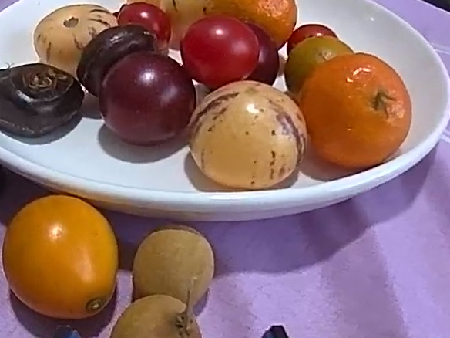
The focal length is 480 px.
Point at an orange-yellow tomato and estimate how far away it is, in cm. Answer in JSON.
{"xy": [61, 256], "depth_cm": 13.7}
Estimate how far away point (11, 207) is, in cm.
19.4
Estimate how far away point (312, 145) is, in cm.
18.3
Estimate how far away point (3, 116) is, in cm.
20.1
